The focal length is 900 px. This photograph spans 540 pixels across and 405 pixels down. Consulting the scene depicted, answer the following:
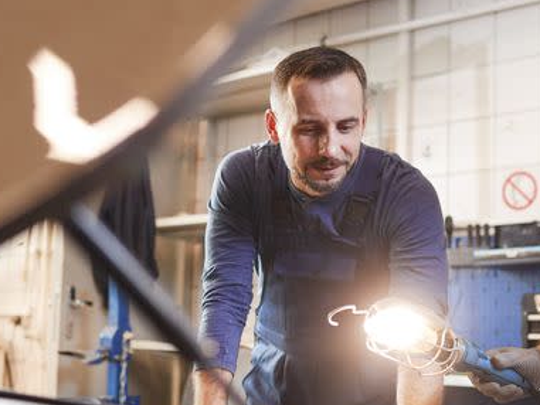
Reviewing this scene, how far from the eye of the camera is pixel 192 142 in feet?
19.1

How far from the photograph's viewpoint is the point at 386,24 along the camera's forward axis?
4.92 metres

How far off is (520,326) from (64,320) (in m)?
2.64

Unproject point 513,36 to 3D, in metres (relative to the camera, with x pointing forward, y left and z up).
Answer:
(4.39, -1.20, 0.82)

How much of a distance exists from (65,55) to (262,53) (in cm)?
479

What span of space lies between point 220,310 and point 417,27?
134 inches

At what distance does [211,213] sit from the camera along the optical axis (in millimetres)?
1755

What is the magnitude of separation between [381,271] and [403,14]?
3356 millimetres

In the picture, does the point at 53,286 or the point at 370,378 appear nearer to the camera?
the point at 370,378

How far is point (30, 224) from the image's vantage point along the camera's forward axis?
0.30 metres

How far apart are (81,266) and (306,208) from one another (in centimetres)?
374

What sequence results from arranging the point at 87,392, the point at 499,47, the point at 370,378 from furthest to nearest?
the point at 87,392 → the point at 499,47 → the point at 370,378

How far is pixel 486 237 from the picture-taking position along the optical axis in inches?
157

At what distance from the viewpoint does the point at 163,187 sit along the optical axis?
5.69m

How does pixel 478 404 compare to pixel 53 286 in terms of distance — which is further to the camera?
pixel 53 286

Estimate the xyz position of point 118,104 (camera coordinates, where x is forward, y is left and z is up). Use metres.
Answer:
(0.31, 0.05, 0.03)

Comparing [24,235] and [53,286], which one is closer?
[24,235]

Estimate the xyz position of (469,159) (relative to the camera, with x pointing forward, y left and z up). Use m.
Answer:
(4.49, -1.00, 0.22)

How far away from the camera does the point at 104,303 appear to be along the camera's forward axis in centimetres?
539

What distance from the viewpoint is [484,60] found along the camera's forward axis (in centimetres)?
449

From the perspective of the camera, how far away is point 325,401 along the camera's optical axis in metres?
1.71

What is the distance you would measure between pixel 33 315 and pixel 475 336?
2.88m

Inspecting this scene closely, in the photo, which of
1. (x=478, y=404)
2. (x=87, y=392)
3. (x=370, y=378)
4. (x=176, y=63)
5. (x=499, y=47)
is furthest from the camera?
(x=87, y=392)
